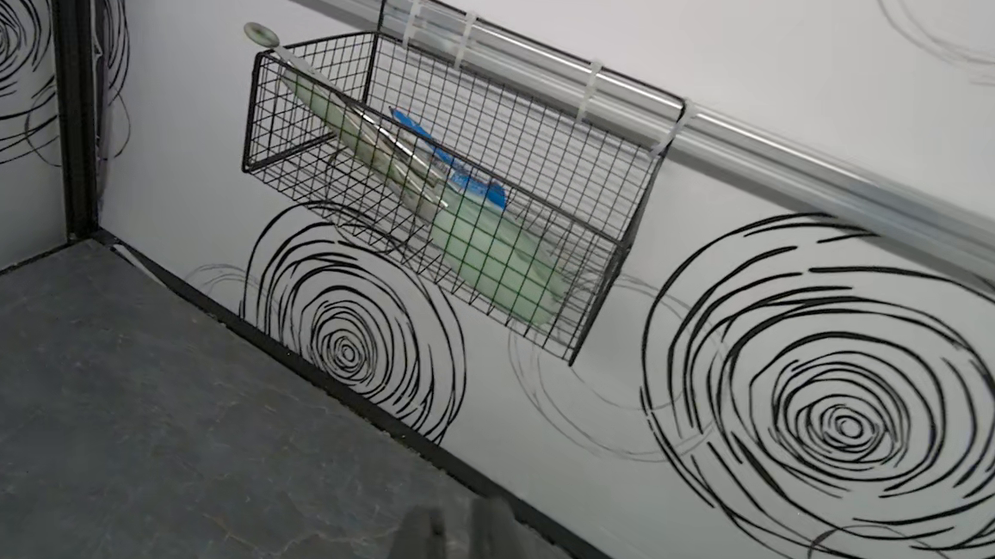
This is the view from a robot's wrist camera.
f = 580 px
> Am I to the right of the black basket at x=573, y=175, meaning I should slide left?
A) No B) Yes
A) No
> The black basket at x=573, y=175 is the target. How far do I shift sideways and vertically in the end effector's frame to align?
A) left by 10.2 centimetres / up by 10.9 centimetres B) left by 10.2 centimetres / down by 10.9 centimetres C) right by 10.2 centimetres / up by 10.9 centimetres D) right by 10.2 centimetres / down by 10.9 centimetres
D) right by 10.2 centimetres / down by 10.9 centimetres
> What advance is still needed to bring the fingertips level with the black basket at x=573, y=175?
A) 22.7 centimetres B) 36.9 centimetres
B) 36.9 centimetres
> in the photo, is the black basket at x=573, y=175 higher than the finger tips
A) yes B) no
A) yes
